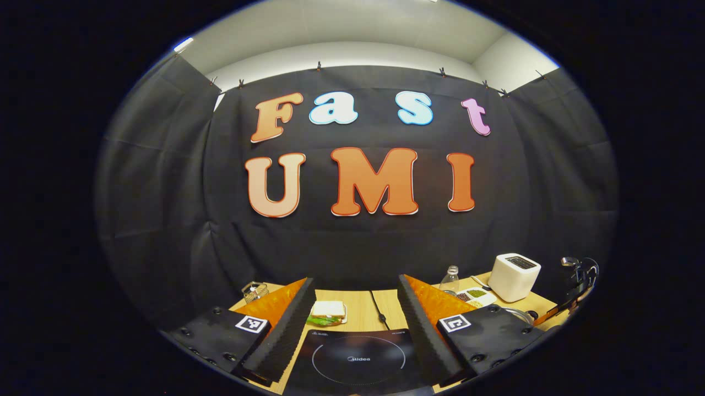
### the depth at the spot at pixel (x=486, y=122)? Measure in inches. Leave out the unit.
24.8

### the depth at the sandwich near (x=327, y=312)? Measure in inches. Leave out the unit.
17.3

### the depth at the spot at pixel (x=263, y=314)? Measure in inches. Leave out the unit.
2.8

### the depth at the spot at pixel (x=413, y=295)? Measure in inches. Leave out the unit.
4.0

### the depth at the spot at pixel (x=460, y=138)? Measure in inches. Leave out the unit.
25.6

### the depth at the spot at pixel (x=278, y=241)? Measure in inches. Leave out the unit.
28.5

